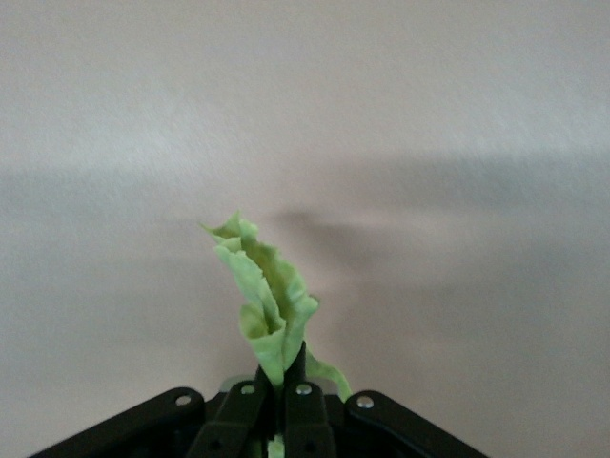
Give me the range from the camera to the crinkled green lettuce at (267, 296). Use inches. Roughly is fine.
5 in.
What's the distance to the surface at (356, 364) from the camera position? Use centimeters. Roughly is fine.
24 cm.
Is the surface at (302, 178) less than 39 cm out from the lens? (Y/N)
Y.
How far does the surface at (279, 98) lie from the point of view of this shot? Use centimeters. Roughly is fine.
21 cm.
